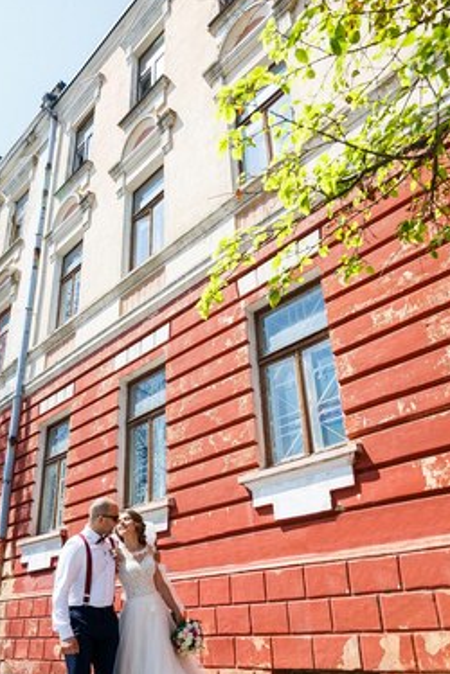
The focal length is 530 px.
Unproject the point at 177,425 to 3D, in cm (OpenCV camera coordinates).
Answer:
(-67, 125, 731)

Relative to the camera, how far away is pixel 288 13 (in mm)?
8846

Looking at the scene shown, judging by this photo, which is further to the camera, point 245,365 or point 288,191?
point 245,365

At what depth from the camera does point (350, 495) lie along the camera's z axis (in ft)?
16.7

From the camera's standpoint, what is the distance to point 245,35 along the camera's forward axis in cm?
986

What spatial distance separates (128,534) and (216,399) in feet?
9.97

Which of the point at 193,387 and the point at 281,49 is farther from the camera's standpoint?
the point at 193,387

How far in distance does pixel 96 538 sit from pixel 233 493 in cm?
249

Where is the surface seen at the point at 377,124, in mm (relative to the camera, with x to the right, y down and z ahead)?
(1131, -1561, 4229)

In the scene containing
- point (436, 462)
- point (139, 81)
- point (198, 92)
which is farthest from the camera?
point (139, 81)

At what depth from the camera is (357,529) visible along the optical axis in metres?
4.91

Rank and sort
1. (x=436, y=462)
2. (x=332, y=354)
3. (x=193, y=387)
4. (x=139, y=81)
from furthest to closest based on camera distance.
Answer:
(x=139, y=81) → (x=193, y=387) → (x=332, y=354) → (x=436, y=462)

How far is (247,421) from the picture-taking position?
639cm

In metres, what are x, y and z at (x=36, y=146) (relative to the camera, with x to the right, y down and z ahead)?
(-5.38, -5.35, 15.67)

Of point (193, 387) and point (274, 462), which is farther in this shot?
point (193, 387)

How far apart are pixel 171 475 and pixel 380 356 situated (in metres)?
3.28

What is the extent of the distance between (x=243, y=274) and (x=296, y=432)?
7.63 ft

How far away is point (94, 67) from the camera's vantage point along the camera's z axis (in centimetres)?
1455

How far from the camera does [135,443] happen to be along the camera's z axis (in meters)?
8.40

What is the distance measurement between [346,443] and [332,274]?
6.50 ft

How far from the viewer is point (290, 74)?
3970 mm

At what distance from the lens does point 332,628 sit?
4667 millimetres

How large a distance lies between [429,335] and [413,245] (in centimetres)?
99
